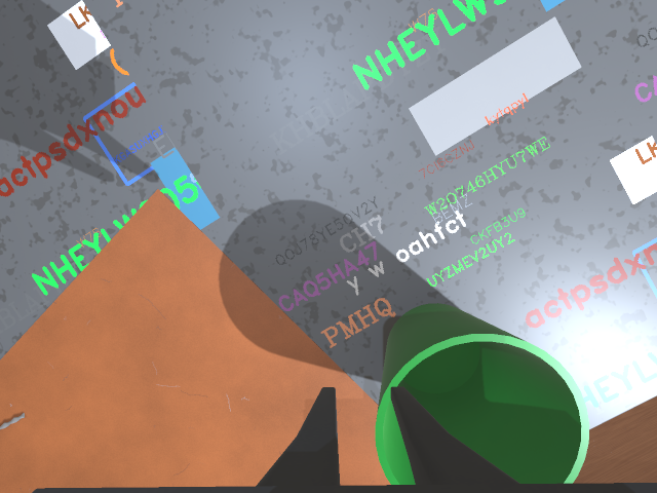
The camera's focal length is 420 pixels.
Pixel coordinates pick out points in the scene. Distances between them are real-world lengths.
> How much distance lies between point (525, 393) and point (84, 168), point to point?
It's about 264 millimetres.
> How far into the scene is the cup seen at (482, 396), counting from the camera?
Somewhere near 225 millimetres.
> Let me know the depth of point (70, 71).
Depth: 236 millimetres.
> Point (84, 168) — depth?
The depth is 242 millimetres.
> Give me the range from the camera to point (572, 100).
Its depth is about 225 millimetres.
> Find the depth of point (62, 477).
Around 269 millimetres.
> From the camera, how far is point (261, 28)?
The camera is 228 millimetres from point (261, 28).
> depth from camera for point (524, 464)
It's 179 millimetres away.
